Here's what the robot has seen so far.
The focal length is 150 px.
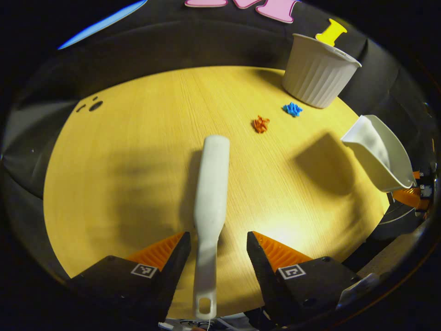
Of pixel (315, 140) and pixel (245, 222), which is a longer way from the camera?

Pixel (315, 140)

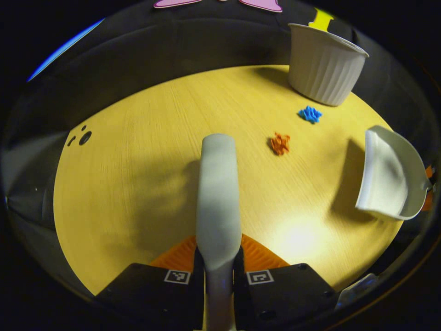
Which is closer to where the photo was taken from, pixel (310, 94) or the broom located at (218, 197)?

The broom located at (218, 197)

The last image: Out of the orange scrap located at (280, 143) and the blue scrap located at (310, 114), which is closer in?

The orange scrap

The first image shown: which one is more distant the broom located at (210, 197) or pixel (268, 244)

The broom located at (210, 197)

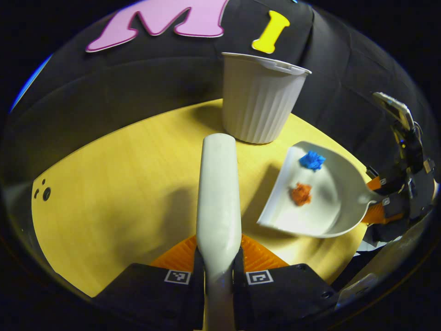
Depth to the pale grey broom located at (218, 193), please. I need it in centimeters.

About 11.6 centimeters

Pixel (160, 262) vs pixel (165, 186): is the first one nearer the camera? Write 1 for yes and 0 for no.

1

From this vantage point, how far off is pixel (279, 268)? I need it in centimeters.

About 6.5 centimeters

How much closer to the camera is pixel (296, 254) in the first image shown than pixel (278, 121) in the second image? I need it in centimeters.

18.3 centimeters

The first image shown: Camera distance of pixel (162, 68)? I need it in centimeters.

About 35.3 centimeters

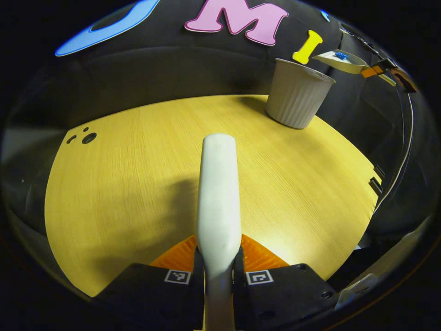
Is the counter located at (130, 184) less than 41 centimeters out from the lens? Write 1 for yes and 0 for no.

1

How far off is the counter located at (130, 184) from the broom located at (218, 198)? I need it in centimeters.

About 19.8 centimeters

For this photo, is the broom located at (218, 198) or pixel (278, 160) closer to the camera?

The broom located at (218, 198)

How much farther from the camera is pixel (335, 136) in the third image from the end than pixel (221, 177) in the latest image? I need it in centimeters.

12.2 centimeters

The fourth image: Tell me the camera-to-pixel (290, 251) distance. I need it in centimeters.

About 18.7 centimeters

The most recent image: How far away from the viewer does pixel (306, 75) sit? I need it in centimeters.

About 27.8 centimeters

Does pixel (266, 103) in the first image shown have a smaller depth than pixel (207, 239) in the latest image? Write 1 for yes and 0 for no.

0

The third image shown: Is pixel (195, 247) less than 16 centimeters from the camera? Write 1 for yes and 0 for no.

1

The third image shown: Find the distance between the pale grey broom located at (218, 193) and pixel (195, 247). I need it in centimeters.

About 5.7 centimeters

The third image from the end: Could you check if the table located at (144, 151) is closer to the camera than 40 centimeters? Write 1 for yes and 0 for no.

1

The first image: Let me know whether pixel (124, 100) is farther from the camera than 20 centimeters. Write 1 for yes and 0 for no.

1

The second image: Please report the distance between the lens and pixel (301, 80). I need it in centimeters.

About 28.0 centimeters

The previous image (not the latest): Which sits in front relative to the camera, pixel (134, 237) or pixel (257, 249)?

Pixel (257, 249)

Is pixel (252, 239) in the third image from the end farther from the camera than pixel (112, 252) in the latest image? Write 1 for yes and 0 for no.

0

